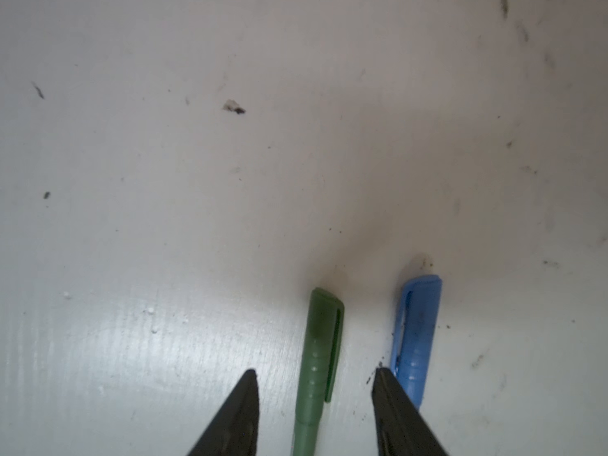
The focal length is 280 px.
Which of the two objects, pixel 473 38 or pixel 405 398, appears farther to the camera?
pixel 473 38

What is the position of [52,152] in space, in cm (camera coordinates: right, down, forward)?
(-10.5, -3.0, 12.1)

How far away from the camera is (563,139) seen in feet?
0.41

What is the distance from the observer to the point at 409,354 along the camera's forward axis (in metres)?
0.13

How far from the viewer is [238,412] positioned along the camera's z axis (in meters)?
0.07

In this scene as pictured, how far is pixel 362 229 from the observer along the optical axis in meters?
0.13

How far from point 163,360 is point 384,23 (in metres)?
0.17

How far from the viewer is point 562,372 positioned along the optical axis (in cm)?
13.9

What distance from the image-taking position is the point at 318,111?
4.76 inches

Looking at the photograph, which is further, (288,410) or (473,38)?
(288,410)

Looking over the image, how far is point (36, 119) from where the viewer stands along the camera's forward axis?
0.393ft

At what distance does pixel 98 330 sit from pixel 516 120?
21.3 centimetres

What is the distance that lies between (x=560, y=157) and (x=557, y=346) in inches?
3.57

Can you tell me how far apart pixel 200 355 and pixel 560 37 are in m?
0.21

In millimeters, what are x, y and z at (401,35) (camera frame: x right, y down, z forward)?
(43, -78, 117)

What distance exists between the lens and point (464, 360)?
137mm

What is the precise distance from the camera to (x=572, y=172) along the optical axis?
0.13m

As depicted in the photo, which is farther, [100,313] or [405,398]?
[100,313]

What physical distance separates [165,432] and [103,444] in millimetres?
30

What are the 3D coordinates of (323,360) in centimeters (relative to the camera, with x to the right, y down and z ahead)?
(1.0, 5.7, 12.6)

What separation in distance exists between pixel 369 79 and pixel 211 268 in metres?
0.11
